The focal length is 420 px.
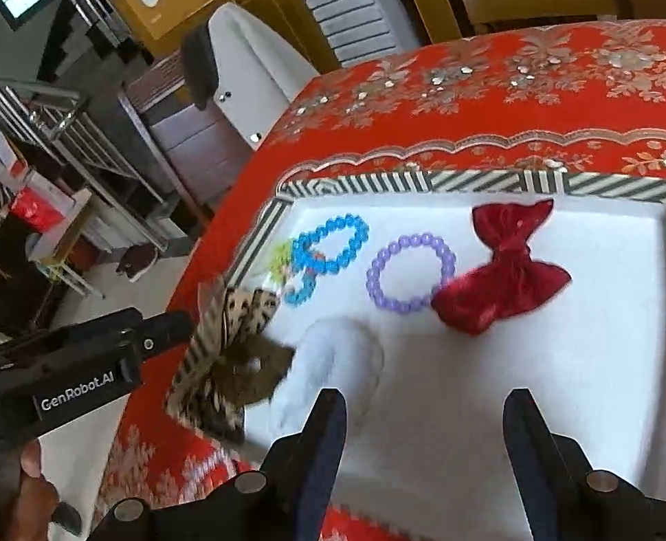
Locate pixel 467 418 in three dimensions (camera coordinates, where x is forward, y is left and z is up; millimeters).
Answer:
(214, -72, -82)

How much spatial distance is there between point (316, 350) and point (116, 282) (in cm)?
258.7

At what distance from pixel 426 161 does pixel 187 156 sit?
81.8cm

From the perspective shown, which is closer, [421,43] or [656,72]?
[656,72]

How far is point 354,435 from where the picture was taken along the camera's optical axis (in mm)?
242

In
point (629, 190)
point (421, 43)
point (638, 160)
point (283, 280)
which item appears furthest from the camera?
point (421, 43)

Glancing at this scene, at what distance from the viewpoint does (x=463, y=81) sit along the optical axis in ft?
1.41

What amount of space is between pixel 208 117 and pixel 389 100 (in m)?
0.60

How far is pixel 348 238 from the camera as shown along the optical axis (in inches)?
13.77

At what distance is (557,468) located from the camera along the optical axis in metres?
0.07

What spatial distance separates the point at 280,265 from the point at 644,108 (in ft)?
1.15

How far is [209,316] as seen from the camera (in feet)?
1.06

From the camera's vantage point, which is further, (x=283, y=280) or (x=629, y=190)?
(x=283, y=280)

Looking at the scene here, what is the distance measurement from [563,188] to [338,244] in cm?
18.3

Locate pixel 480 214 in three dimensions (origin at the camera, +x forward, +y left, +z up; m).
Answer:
(0.279, -0.101, 0.040)

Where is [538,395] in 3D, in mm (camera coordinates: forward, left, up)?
(200, -108, -67)

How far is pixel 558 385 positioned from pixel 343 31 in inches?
43.05

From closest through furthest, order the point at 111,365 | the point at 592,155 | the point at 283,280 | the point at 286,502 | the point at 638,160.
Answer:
the point at 286,502 → the point at 111,365 → the point at 638,160 → the point at 592,155 → the point at 283,280

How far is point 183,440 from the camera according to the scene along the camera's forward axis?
0.32 metres

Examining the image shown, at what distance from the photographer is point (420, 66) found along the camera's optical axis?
1.631 ft

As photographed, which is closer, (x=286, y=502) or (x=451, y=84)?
(x=286, y=502)

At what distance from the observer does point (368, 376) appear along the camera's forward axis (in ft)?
0.80

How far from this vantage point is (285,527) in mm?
73
